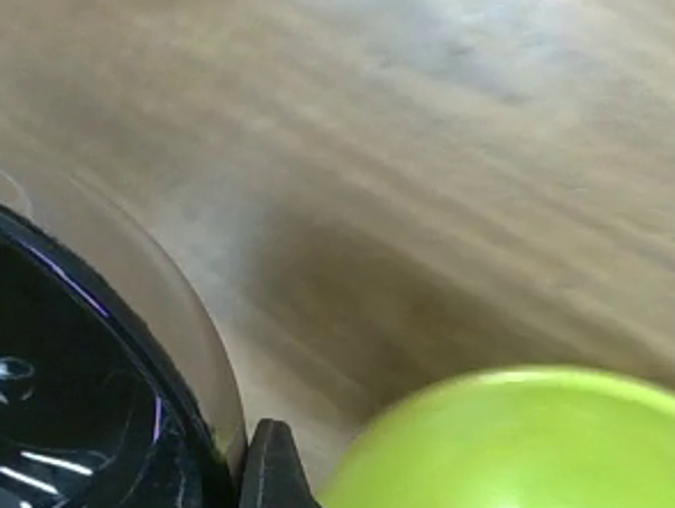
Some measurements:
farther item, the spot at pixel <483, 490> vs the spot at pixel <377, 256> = spot at pixel <377, 256>
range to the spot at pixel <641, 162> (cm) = 22.1
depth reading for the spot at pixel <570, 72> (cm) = 22.4
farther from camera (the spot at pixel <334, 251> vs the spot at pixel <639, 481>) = spot at pixel <334, 251>
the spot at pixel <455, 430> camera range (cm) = 19.6
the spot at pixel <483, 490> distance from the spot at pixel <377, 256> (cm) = 6.9
